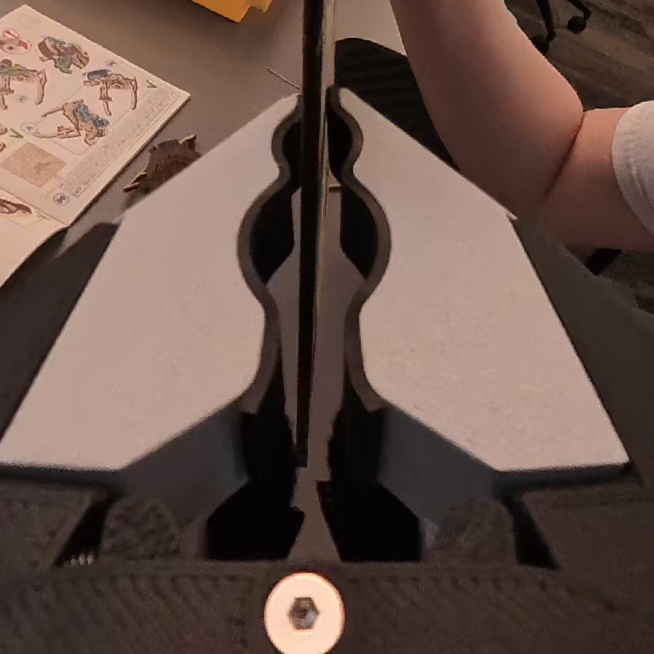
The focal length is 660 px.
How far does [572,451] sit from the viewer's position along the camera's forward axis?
7.1 centimetres

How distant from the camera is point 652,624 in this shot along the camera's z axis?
0.188 feet

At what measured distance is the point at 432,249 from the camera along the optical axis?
0.297 ft

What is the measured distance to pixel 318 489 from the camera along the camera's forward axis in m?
0.364

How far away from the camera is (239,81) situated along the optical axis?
0.497 meters

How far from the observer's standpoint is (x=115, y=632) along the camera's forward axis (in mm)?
57

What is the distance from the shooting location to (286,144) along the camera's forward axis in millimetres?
112
